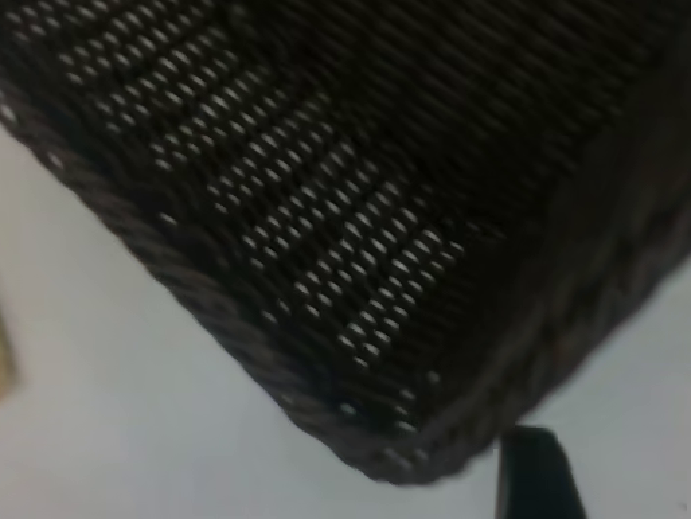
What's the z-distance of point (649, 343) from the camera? 270 mm
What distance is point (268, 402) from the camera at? 391 mm
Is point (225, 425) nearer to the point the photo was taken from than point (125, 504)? yes
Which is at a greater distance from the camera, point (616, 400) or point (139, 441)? point (139, 441)
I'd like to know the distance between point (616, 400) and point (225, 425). 207 mm
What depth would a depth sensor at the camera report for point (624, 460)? 289 mm
